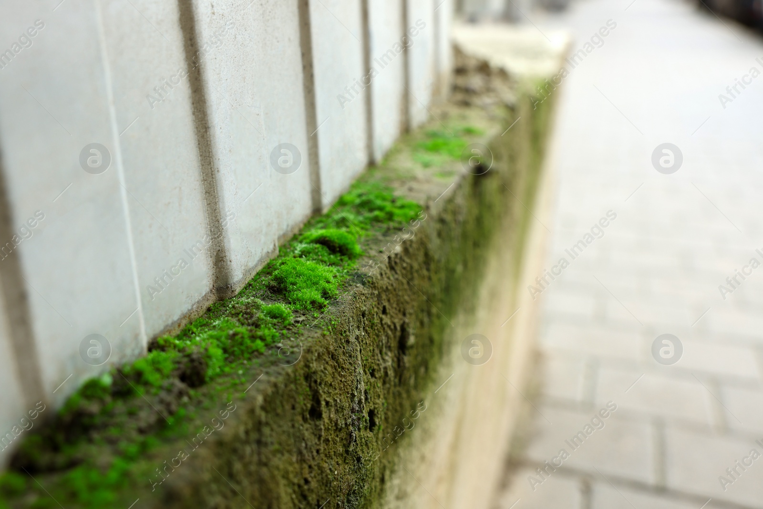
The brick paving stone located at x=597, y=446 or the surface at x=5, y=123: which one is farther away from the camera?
the brick paving stone located at x=597, y=446

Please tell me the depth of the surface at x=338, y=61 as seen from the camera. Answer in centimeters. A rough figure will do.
approx. 97cm

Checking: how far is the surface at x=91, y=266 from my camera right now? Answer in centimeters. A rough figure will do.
approx. 79cm

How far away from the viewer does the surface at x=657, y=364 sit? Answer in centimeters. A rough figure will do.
approx. 175cm

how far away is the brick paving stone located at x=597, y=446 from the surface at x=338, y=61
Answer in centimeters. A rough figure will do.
approx. 87cm

